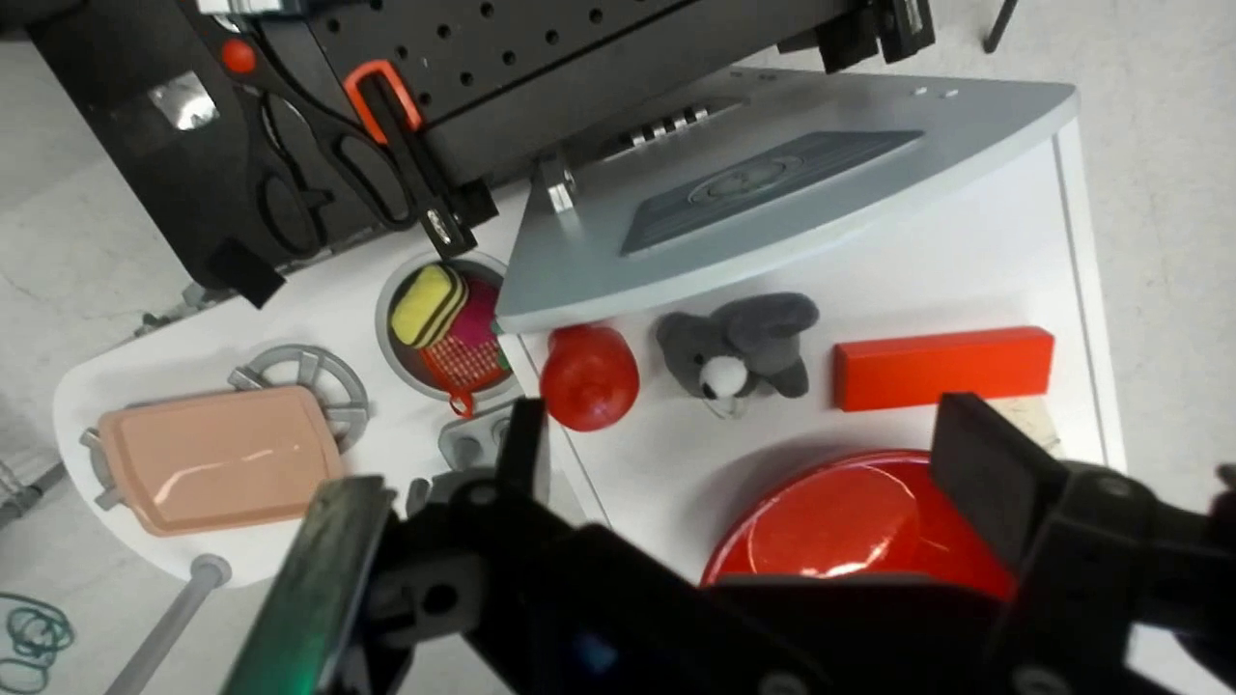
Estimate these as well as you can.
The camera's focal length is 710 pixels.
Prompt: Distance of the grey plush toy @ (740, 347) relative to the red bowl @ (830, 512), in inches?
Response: About 4.8 in.

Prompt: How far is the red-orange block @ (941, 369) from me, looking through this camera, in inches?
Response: I'd say 12.3 in.

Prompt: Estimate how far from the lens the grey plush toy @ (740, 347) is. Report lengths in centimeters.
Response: 27.9 cm or so.

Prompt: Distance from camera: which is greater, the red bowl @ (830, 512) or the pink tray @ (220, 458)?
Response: Farther: the pink tray

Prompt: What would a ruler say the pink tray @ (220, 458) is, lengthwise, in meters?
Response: My estimate is 0.232 m.

